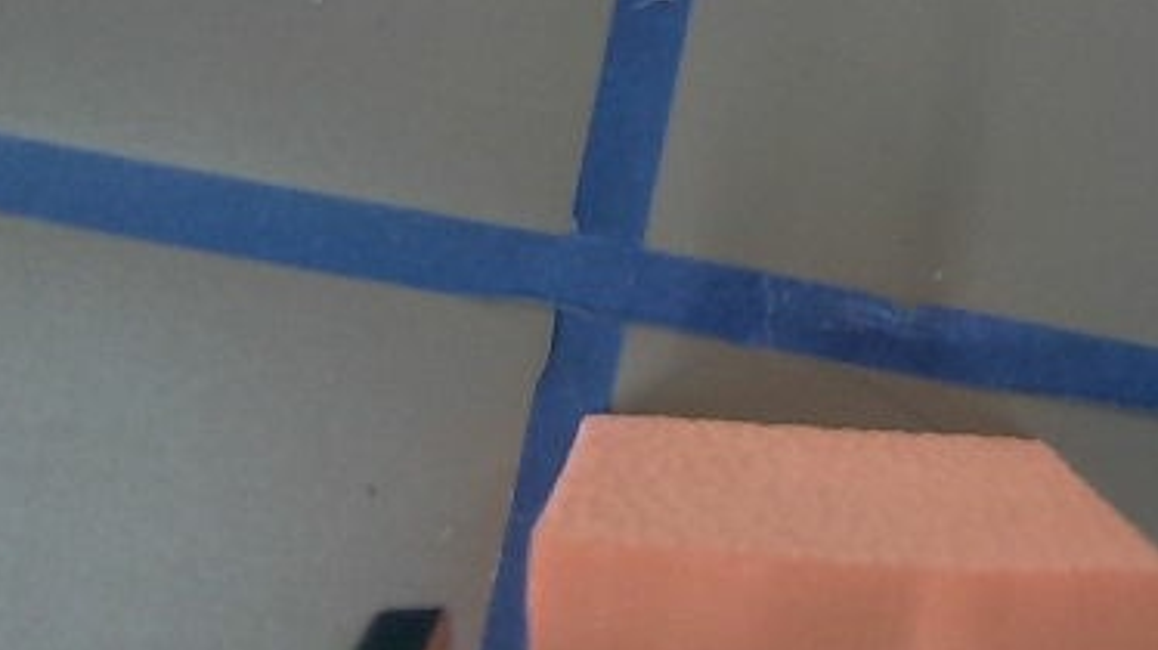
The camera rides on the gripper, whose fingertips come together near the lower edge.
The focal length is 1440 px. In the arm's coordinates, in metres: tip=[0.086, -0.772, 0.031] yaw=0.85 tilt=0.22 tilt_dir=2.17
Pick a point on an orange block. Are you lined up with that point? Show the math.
Orange block: at (812, 639)
Going straight down, the gripper lands at: (881, 633)
Gap right in the image ≈ -0.010 m
Gap up in the image ≈ 0.008 m
Image right, in the arm's axes = (cos(yaw), sin(yaw)) = (cos(0.85), sin(0.85)) = (0.660, 0.751)
Image up, in the arm's axes = (-sin(yaw), cos(yaw)) = (-0.751, 0.660)
Move = gap right × image right + gap up × image up = -0.010 × (0.660, 0.751) + 0.008 × (-0.751, 0.660) = (-0.013, -0.002) m
Target = tip + move = (0.086, -0.772) + (-0.013, -0.002) = (0.073, -0.774) m
Length of the move = √((-0.013)² + (-0.002)²) = 0.013 m
Lined up (within 0.02 m)? 0.013 < 0.02, so yes
